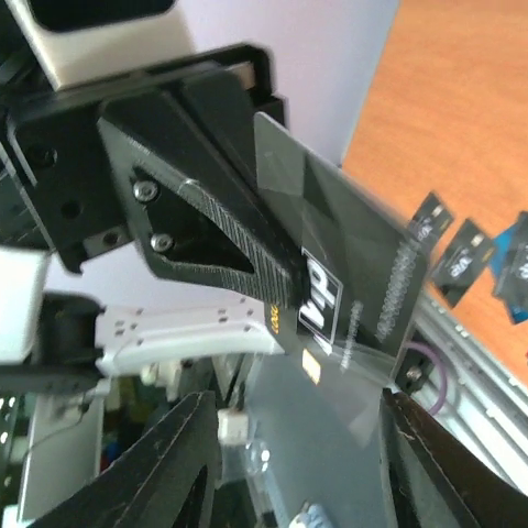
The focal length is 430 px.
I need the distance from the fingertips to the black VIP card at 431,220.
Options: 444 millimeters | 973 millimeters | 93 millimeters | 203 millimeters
444 millimeters
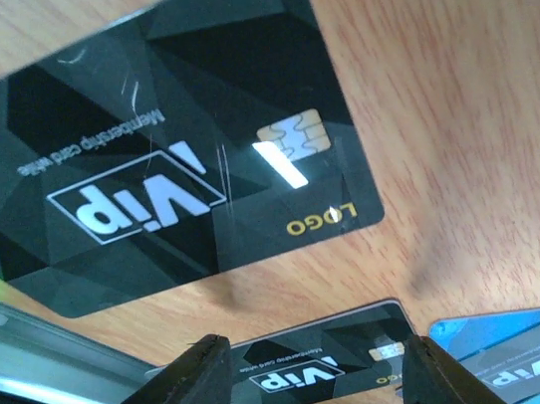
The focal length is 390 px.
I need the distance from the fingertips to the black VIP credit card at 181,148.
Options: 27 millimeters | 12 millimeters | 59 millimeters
59 millimeters
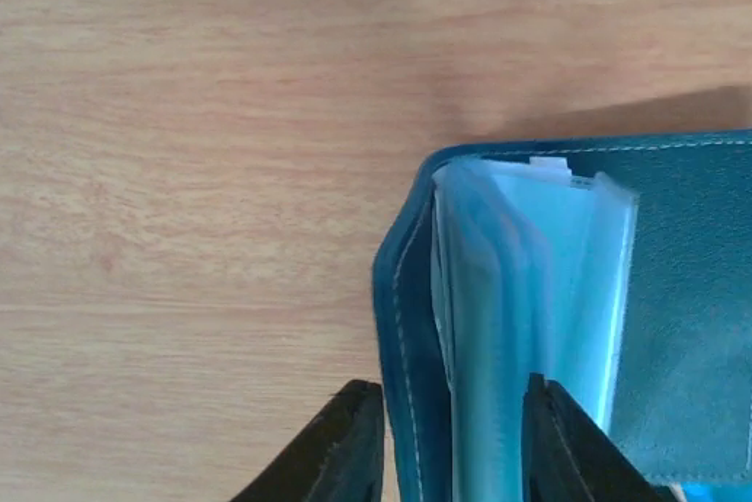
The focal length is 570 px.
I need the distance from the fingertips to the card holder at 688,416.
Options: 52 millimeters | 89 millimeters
89 millimeters
